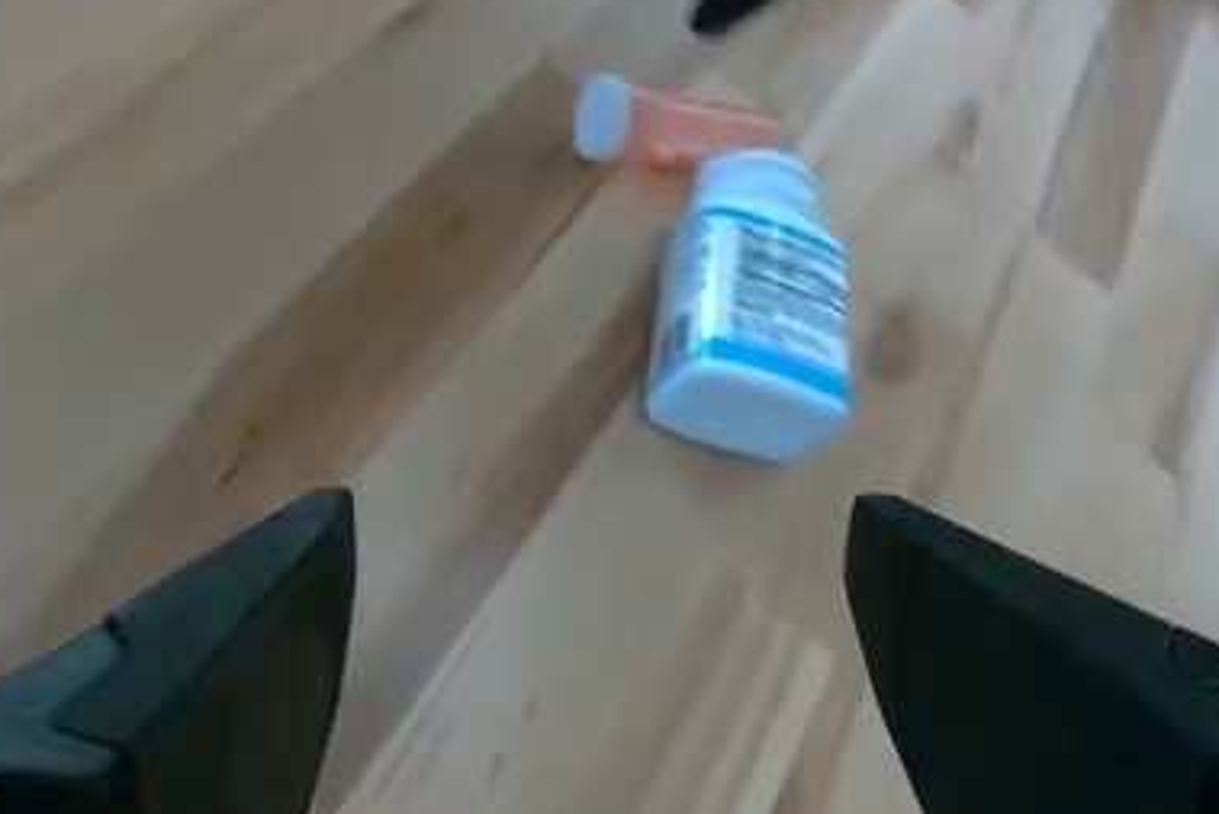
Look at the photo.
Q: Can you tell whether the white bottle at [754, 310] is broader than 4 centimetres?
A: Yes.
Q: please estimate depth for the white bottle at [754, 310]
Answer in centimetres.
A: 27.6
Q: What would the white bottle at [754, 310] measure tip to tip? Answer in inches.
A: 3.5
